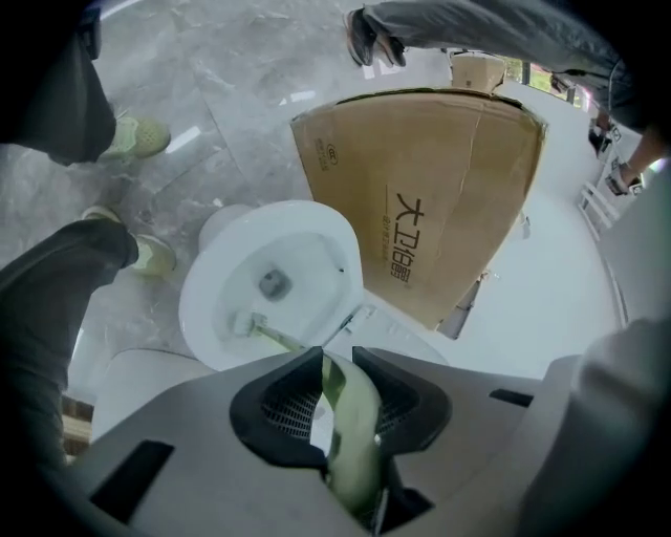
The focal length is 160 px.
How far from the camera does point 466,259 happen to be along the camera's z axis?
0.330m

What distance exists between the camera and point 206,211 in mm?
380

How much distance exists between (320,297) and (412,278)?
33.0 cm

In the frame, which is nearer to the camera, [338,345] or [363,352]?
[363,352]

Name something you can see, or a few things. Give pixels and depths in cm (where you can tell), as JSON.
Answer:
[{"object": "brush handle", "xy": [351, 421]}, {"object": "bowl", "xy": [211, 305], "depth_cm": 15.5}]

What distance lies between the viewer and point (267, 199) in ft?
1.640

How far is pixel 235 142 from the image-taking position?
0.339 meters

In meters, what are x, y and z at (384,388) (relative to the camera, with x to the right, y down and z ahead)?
(0.028, 0.066, 0.075)

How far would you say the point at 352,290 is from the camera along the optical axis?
41.0cm

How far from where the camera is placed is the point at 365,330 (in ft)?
1.409

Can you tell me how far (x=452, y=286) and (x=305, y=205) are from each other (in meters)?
0.471

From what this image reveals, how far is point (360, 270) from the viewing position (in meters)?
0.379

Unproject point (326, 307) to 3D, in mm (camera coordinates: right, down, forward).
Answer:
(-23, 109, 453)

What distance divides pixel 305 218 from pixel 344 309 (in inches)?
12.05

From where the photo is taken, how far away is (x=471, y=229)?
0.910 ft

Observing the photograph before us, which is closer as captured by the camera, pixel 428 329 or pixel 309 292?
pixel 309 292

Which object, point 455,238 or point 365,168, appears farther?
point 365,168

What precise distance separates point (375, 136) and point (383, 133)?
0.069ft
